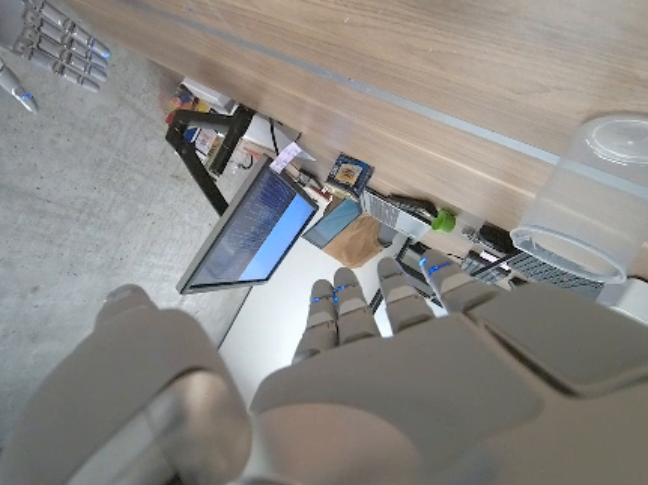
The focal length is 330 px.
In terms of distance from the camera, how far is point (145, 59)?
44.56 inches

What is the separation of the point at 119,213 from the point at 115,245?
5.40 inches

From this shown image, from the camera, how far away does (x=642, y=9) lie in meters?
0.201

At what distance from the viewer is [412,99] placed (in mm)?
392

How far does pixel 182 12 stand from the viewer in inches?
19.79

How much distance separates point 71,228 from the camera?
3.687ft

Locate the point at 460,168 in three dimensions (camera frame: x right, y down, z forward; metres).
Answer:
(0.184, -0.092, 0.489)

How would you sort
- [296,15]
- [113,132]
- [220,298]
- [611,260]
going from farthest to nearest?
[220,298] → [113,132] → [296,15] → [611,260]

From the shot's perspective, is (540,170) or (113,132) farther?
(113,132)

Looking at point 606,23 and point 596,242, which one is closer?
point 606,23

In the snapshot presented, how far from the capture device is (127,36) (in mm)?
827

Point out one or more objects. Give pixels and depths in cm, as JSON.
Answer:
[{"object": "container", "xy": [597, 194], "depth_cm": 26.9}]

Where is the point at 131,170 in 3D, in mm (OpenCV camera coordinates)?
(-772, -265, 1254)

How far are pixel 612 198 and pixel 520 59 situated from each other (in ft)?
0.369

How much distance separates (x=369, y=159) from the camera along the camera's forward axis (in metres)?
0.665

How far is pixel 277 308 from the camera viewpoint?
2508 millimetres

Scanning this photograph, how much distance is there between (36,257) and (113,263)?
1.039ft

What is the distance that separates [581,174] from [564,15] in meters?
0.106
